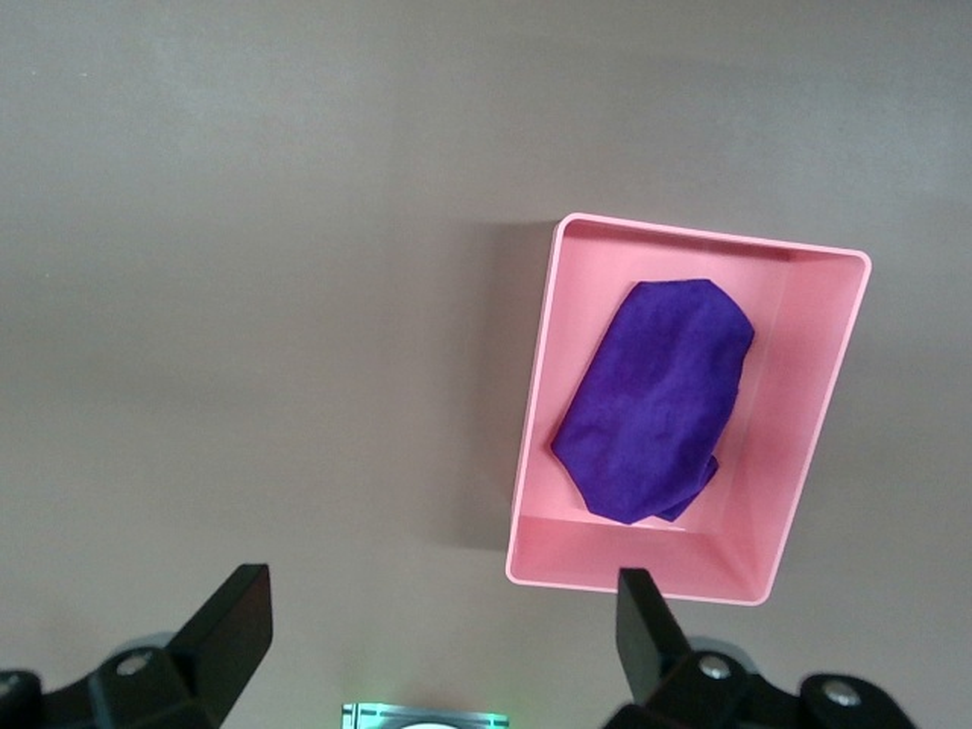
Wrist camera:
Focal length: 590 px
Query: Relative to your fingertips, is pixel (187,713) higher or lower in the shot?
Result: lower
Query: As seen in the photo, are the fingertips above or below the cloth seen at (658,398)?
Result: below
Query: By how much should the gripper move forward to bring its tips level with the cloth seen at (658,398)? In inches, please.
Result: roughly 15.8 in
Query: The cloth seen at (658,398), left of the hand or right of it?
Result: right
